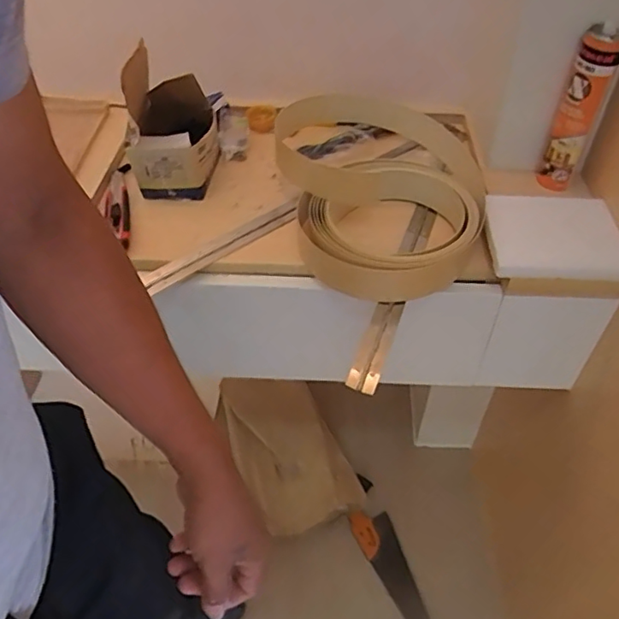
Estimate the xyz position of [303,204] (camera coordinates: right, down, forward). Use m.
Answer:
(-0.008, -0.131, 0.678)

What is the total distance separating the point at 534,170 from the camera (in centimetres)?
74.9

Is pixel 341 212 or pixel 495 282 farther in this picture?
pixel 341 212

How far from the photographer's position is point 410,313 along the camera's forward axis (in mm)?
721

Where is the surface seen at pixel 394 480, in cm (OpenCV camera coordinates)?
(23.3, 46.3, 149.9)

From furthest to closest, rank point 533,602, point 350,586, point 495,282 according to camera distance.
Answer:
point 533,602, point 350,586, point 495,282

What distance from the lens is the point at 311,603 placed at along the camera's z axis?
1144 mm

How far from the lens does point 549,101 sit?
671mm

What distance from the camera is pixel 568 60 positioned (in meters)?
0.612

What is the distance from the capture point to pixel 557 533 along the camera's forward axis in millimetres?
1263

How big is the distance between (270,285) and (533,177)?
0.404 meters

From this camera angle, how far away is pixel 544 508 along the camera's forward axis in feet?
4.196

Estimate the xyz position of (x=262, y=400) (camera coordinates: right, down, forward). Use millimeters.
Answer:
(-117, 225, 1377)

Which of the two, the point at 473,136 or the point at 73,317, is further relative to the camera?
the point at 473,136

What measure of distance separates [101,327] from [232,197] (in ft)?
1.355

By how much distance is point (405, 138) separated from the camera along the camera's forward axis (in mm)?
855

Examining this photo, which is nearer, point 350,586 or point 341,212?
point 341,212

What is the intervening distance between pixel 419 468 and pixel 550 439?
1.202 ft

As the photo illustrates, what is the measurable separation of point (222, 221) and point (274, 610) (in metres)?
0.822

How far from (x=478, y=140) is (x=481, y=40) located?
0.172 metres

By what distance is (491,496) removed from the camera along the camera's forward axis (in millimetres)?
1364

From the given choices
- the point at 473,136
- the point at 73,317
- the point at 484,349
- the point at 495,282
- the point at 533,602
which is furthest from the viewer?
the point at 533,602

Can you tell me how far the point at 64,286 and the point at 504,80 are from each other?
612 mm
